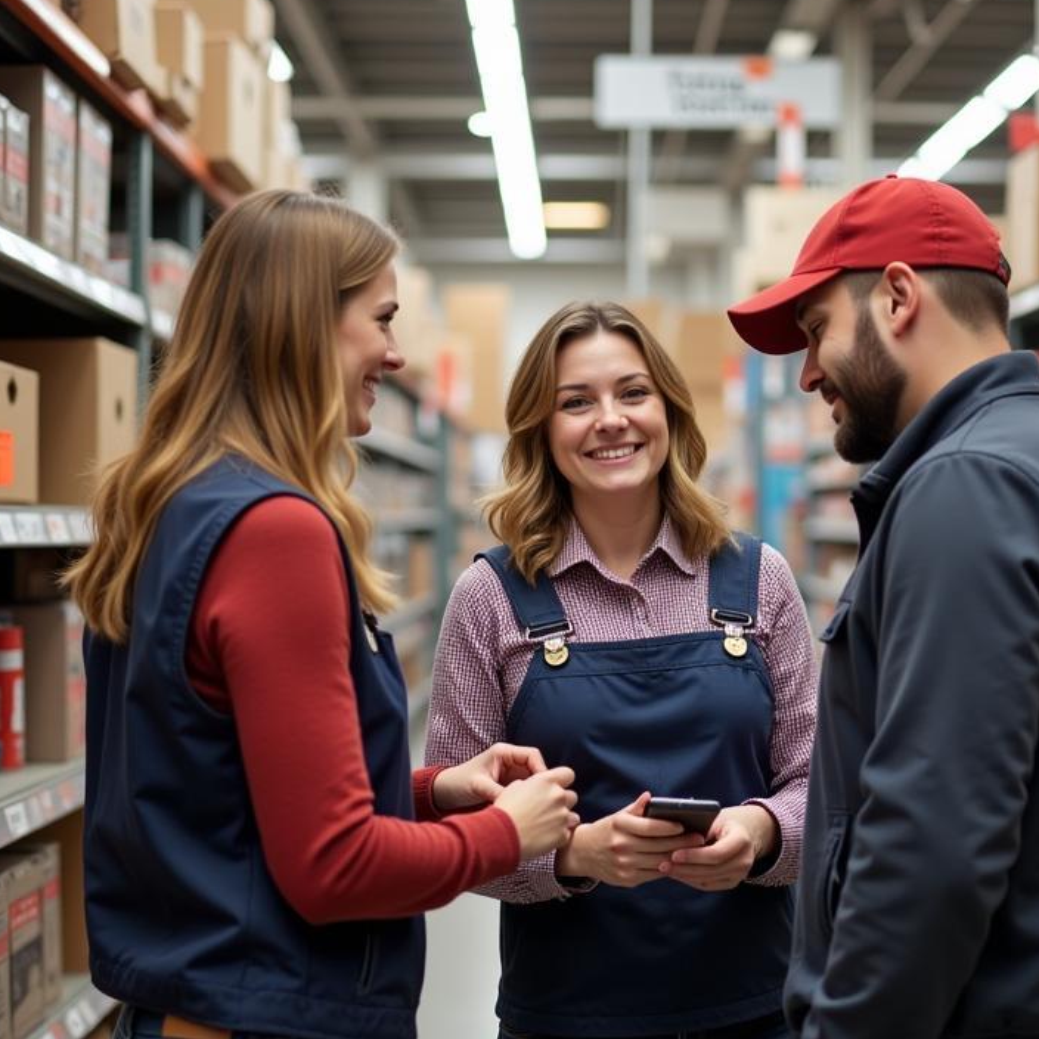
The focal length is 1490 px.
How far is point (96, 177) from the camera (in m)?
3.219
